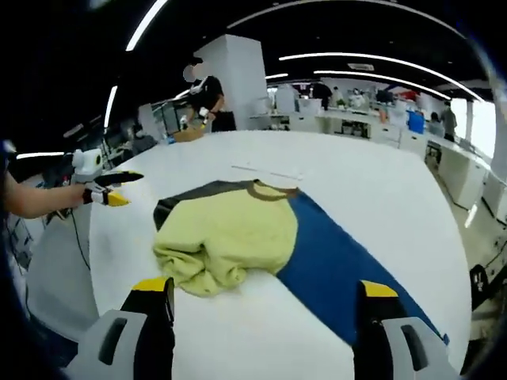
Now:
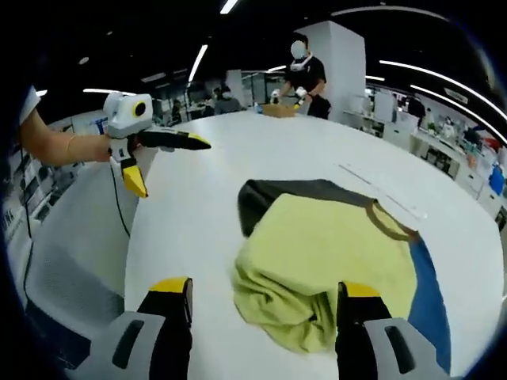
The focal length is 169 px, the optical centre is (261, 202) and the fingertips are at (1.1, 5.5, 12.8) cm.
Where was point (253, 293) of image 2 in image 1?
[165, 264]
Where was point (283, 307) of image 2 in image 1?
[184, 265]
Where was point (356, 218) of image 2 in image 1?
[238, 198]
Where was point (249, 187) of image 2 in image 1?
[160, 205]
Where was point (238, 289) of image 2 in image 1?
[160, 268]
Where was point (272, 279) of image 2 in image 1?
[173, 250]
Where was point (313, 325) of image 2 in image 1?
[206, 271]
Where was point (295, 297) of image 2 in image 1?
[190, 256]
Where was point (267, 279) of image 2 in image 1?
[170, 250]
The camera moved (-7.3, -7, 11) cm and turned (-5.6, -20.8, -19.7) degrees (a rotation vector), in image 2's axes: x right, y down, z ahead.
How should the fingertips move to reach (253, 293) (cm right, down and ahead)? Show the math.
Match in image 1: (165, 264)
Lens distortion: large, but it has little effect on this depth
With the camera's turn undone = (165, 264) rotated by (5.6, 20.8, 19.7) degrees = (225, 218)
Parallax in y = 218 - 293 = -75 px
Pixels from centre = 218 - 202 = 16 px
Depth = (focal length * move down - pixels from centre * move ahead) / parallax = (169 * (-7) - 16 * 11) / (-75) = (-1183 - 176) / (-75) = -1359 / (-75) = 18.1 cm
Right of the camera ≈ -1.0 cm
Down from the camera ≈ 10.8 cm
Offset = (right, down, depth) - fingertips = (-1.0, 10.8, 18.1) - (1.1, 5.5, 12.8) = (-2.1, 5.3, 5.3) cm
Is that point where the fingertips would close? no
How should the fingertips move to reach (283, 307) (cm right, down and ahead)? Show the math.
Match in image 1: (184, 265)
Lens distortion: too large to triangulate
Depth by eye ≈ 15.5 cm
Right of the camera ≈ 2.5 cm
Down from the camera ≈ 11.3 cm
Offset = (right, down, depth) - fingertips = (2.5, 11.3, 15.5) - (1.1, 5.5, 12.8) = (1.4, 5.8, 2.7) cm
Is that point where the fingertips would close? no
